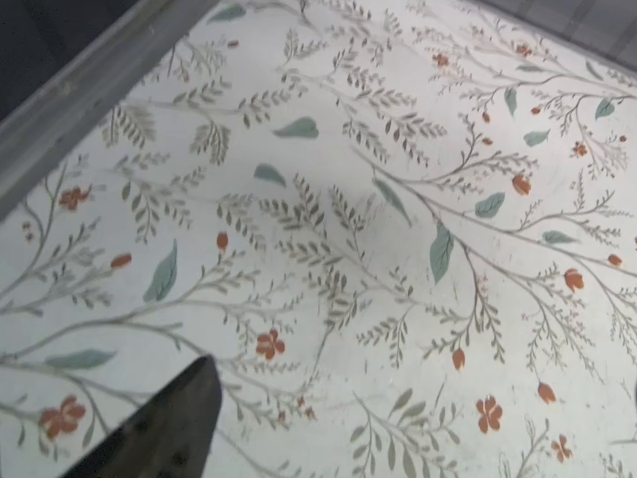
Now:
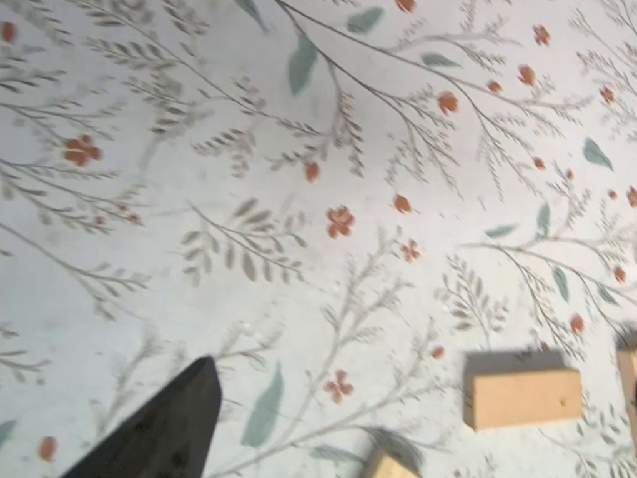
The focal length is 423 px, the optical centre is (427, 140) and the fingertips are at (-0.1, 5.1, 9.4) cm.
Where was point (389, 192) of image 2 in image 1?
[532, 379]
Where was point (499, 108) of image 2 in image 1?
[623, 282]
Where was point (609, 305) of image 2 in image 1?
out of view
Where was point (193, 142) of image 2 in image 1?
[357, 332]
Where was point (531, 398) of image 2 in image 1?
out of view
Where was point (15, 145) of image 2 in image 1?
[221, 341]
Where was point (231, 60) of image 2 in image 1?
[384, 251]
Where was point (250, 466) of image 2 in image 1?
out of view
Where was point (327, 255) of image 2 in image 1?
[481, 453]
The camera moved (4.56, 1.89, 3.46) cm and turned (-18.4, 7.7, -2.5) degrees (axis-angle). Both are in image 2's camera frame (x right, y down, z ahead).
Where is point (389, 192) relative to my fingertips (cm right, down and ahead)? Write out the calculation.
Same point in image 1: (532, 379)
Lens distortion: small
Without the rotation = (532, 379) rotated by (18.4, -7.7, 2.5) degrees = (458, 222)
Disparity in x = 458 - 389 = 69 px
Pixels from centre = 458 - 427 = 31 px
Depth = (focal length · move right - pixels from centre · move ahead) / disparity = (423 · 4.56 - 31 · 3.46) / 69 = (1928.88 - 107.26) / 69 = 1821.62 / 69 = 26.4 cm
Right of the camera ≈ -2.4 cm
Down from the camera ≈ 3.0 cm
From the fingertips = (right, down, depth) - fingertips = (-2.4, 3.0, 26.4) - (-0.1, 5.1, 9.4) = (-2.3, -2.1, 17.0) cm
Between the fingers? no
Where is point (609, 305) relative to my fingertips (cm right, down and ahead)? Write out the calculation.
Same point in image 1: out of view, so can't triangulate
Estimated depth ≈ 30.1 cm
Right of the camera ≈ 12.9 cm
Down from the camera ≈ 11.0 cm
From the fingertips = (right, down, depth) - fingertips = (12.9, 11.0, 30.1) - (-0.1, 5.1, 9.4) = (13.0, 5.9, 20.7) cm
Between the fingers? no
